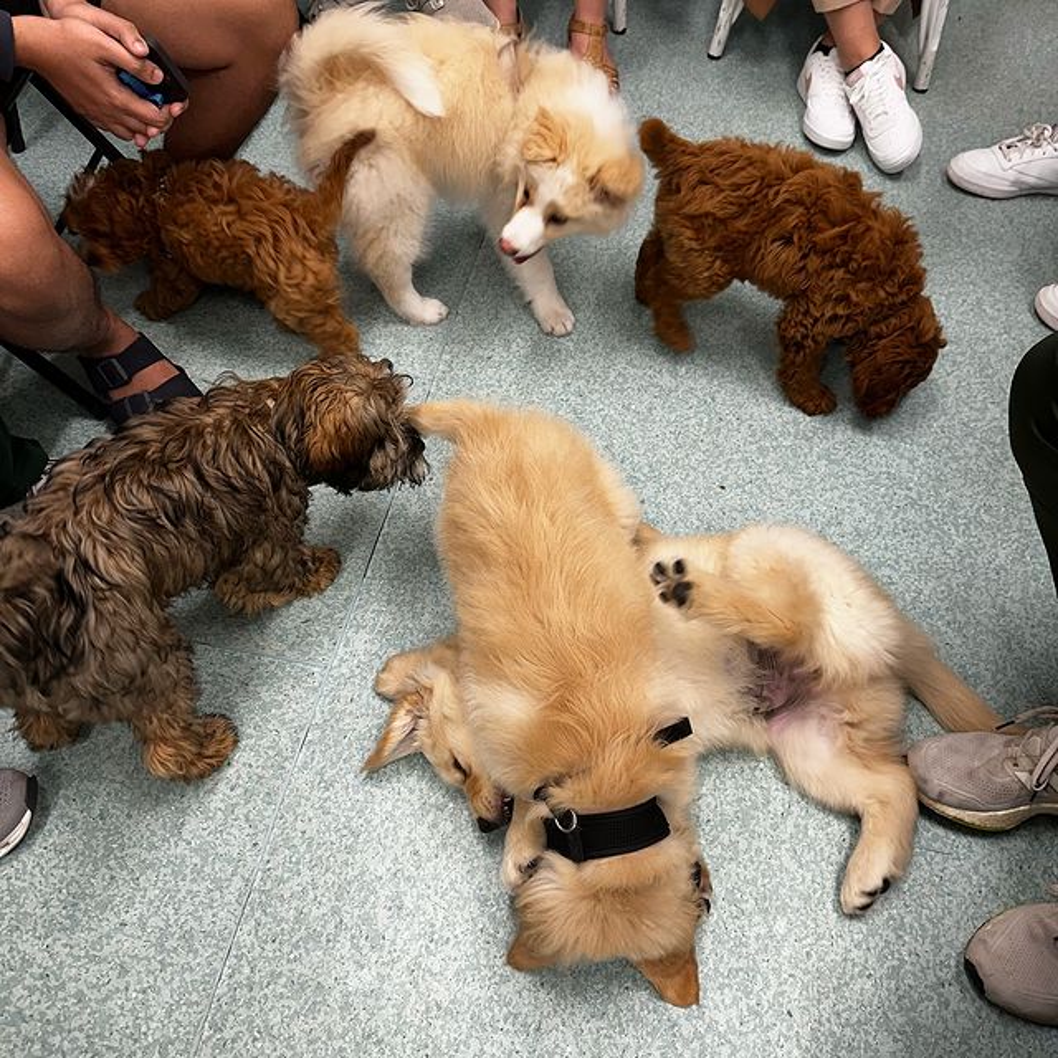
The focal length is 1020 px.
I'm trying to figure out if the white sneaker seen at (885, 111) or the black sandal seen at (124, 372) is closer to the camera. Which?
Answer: The black sandal.
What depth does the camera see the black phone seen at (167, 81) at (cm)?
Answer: 125.0 cm.
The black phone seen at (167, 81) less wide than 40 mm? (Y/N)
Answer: N.
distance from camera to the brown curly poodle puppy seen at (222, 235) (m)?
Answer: 1.314 m.
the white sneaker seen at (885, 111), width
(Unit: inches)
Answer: 3.6 in.
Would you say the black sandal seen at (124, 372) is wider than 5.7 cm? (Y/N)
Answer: Y.
